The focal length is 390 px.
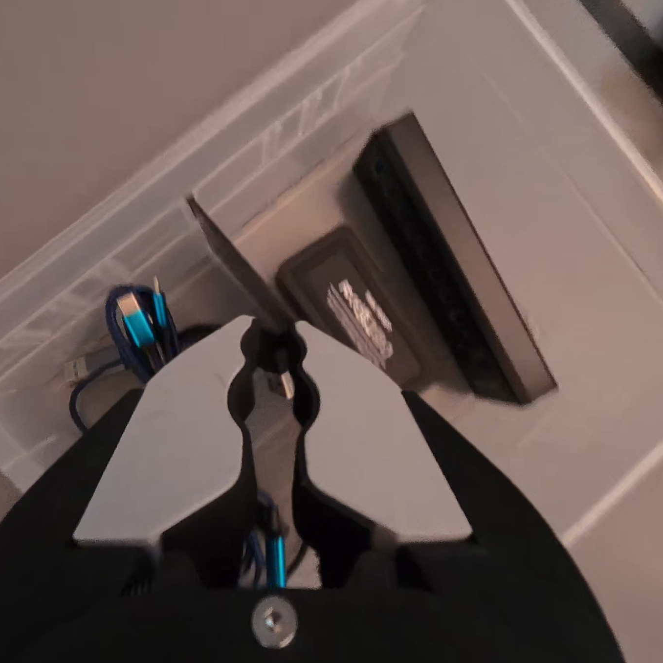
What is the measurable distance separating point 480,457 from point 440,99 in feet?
0.651

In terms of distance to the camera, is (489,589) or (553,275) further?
(553,275)

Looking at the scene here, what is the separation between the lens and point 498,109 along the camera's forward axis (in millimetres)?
197

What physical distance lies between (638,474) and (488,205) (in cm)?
15.0

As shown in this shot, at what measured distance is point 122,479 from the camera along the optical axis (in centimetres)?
6.8

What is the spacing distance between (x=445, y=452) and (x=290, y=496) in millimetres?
183

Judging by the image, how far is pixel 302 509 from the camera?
71 millimetres

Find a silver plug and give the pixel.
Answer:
(283, 381)

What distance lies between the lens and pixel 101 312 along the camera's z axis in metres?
0.186

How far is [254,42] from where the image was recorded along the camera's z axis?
0.249m

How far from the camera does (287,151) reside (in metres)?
0.199

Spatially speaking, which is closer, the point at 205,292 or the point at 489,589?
the point at 489,589

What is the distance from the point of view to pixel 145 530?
6.0cm

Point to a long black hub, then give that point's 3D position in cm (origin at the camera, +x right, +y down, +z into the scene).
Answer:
[456,264], at (6.0, -3.4, 21.2)

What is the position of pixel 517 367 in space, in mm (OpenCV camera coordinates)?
(92, 19, 217)

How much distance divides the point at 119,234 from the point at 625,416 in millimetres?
232

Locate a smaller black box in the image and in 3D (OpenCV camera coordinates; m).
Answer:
(349, 309), at (0.007, -0.012, 0.226)

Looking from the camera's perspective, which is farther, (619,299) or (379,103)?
(379,103)

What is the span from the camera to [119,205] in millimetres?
133

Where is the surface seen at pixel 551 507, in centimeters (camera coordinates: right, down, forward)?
(9.0, 7.4, 17.7)
